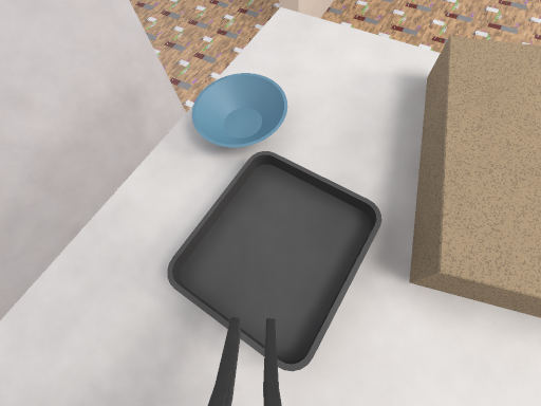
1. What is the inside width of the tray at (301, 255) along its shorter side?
Around 113 millimeters.
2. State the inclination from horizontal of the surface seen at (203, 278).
Around 0 degrees.
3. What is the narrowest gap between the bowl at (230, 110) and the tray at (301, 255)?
Around 8 millimeters.
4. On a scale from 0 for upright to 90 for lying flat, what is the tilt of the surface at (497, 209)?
Around 90 degrees.
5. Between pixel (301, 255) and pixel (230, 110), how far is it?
Around 167 millimeters.
